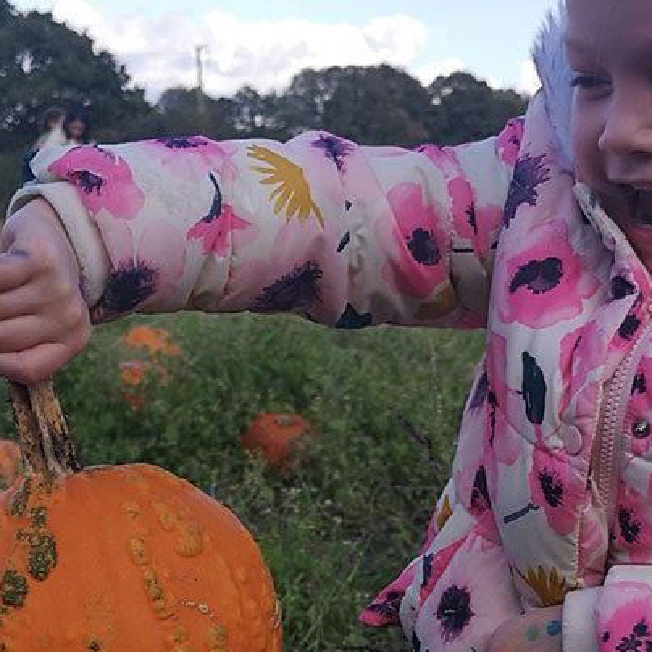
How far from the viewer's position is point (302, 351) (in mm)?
4346

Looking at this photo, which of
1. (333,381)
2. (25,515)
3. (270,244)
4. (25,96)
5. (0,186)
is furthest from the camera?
(25,96)

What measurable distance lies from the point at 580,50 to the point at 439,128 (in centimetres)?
2858

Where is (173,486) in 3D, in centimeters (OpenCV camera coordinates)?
(-18, 19, 151)

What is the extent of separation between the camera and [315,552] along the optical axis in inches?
120

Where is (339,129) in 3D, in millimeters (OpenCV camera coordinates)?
(328, -4653, 31175)

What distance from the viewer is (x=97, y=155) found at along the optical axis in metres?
1.72

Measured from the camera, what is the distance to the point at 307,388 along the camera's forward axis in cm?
415

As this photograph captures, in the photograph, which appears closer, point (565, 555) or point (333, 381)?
point (565, 555)

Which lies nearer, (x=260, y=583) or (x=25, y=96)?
(x=260, y=583)

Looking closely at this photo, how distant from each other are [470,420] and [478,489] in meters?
0.12

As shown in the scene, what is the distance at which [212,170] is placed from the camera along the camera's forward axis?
1.82m

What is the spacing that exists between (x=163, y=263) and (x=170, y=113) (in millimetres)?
36840

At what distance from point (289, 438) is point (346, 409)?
0.22 metres

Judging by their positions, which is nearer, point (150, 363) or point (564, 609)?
point (564, 609)

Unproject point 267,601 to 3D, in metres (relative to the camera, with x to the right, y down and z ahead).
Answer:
(-0.07, 0.32, 1.49)

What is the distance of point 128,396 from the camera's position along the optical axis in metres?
4.01

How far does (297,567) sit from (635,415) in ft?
4.64

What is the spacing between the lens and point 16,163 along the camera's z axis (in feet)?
107

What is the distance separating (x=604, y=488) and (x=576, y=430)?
0.08 meters

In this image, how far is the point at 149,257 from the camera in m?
1.70

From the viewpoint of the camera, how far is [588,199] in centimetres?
170

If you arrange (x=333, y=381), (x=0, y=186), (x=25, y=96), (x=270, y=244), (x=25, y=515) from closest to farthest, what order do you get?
(x=25, y=515) < (x=270, y=244) < (x=333, y=381) < (x=0, y=186) < (x=25, y=96)
